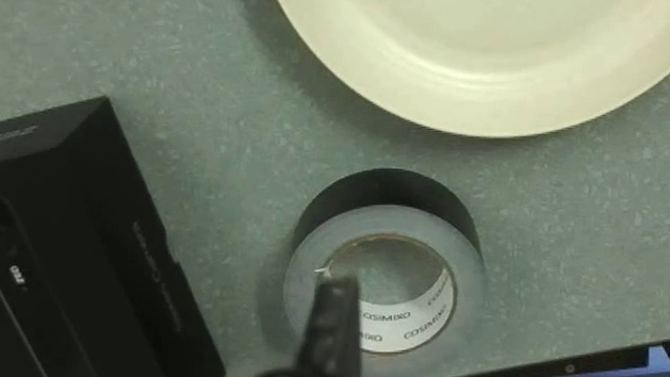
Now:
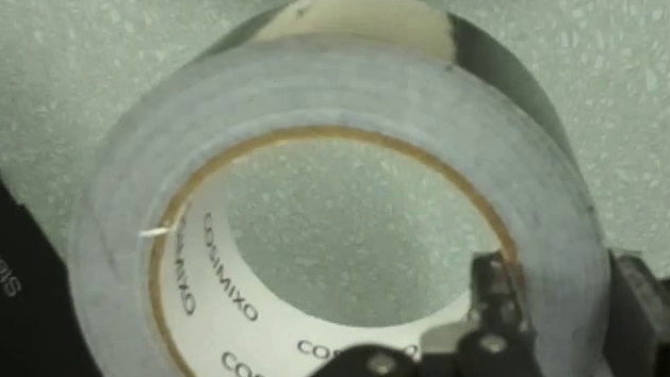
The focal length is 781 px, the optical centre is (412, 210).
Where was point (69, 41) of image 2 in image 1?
[245, 154]
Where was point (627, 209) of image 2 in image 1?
[611, 299]
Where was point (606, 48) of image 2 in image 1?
[612, 197]
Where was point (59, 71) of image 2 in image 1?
[231, 173]
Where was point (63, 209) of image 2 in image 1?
[207, 267]
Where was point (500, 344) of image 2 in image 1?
on the gripper
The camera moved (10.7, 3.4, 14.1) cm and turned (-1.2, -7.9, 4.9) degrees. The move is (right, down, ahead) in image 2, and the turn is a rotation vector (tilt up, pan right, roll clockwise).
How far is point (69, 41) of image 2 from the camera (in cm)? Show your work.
In image 1: (245, 154)
Lens distortion: small
Corrected for the turn = (245, 154) rotated by (1.2, 7.9, -4.9) degrees = (350, 148)
Disparity in x = 350 − 69 = 281 px
Pixels from centre = 350 − 412 = -62 px
Depth = (focal length × move right − pixels from centre × move ahead) / disparity = (781 × 10.7 − (-62) × 14.1) / 281 = (8356.7 − (-874.2)) / 281 = 9230.9 / 281 = 32.9 cm
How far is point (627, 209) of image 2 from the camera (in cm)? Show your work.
In image 1: (611, 299)
Lens distortion: small
Corrected for the turn = (611, 299) rotated by (1.2, 7.9, -4.9) degrees = (737, 263)
Disparity in x = 737 − 627 = 110 px
Pixels from centre = 737 − 412 = 325 px
Depth = (focal length × move right − pixels from centre × move ahead) / disparity = (781 × 10.7 − 325 × 14.1) / 110 = (8356.7 − 4582.5) / 110 = 3774.2 / 110 = 34.3 cm
